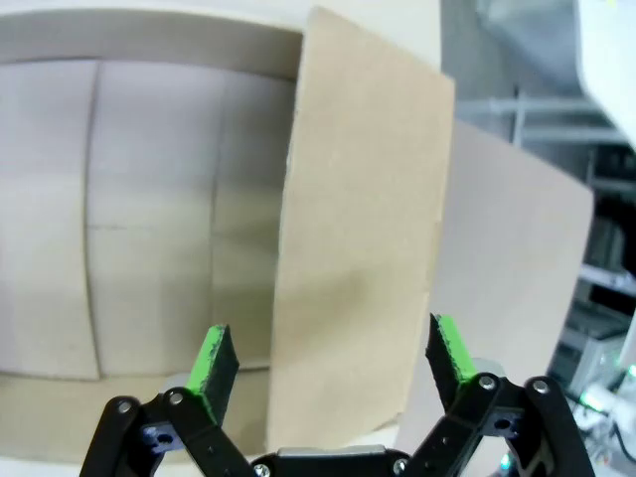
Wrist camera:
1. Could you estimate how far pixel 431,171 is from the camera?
It's roughly 7.9 inches from the lens.
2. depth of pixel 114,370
It's roughly 9.9 inches from the lens.
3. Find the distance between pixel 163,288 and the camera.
Approximately 10.2 inches.
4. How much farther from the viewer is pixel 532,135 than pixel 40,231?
Approximately 48.3 inches.
